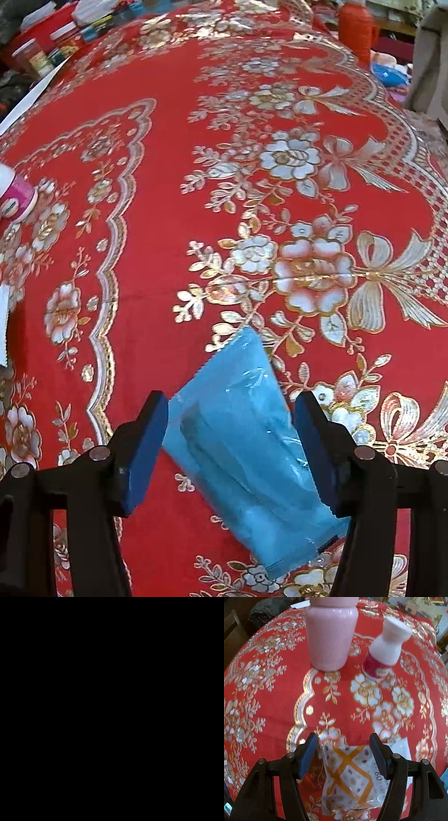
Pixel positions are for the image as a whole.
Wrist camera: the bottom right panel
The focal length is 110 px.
nearer the camera? the red flowered tablecloth at (275, 700) or the pink flask at (331, 636)
(A) the red flowered tablecloth
(B) the pink flask
B
nearer the camera? the spot at (365, 796) or the magenta label at (376, 667)
(A) the magenta label at (376, 667)
(B) the spot at (365, 796)
B
nearer the camera? the spot at (310, 743) or the spot at (316, 682)
(A) the spot at (310, 743)
(B) the spot at (316, 682)
A
nearer the camera? the spot at (359, 755) or the spot at (355, 661)
(A) the spot at (355, 661)
(B) the spot at (359, 755)
B
nearer the camera? the spot at (329, 774) or the spot at (288, 767)
(A) the spot at (329, 774)
(B) the spot at (288, 767)
B
